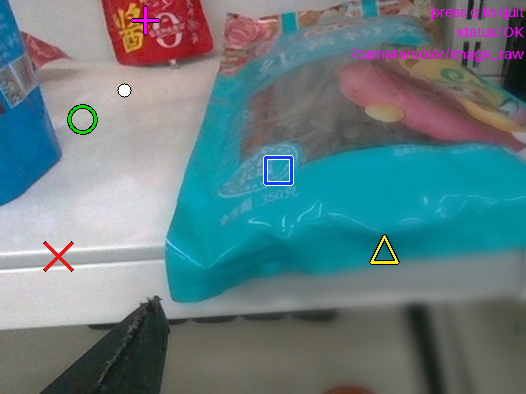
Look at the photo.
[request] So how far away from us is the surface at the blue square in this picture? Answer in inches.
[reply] 10.0 inches.
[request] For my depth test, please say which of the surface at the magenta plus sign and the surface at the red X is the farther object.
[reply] The surface at the magenta plus sign.
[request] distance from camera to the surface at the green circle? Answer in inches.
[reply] 16.8 inches.
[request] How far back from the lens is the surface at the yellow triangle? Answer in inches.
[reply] 8.8 inches.
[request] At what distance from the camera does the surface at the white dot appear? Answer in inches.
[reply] 18.7 inches.
